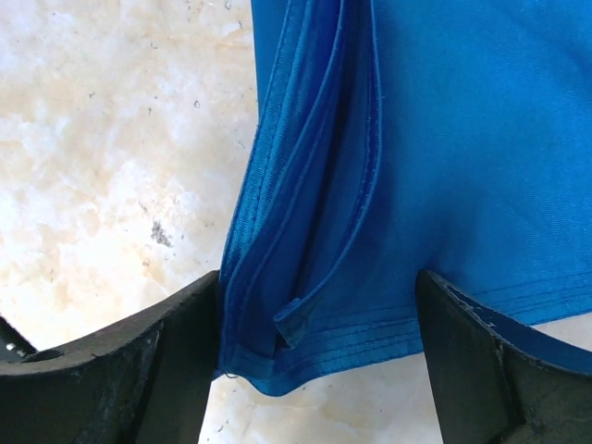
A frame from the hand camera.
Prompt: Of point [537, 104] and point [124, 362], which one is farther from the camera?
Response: point [537, 104]

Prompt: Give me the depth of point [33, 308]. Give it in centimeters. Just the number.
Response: 19.4

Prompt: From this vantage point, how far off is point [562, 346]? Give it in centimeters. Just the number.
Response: 7.8

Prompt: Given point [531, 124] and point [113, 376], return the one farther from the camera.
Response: point [531, 124]

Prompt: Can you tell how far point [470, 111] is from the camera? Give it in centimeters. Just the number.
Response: 14.8

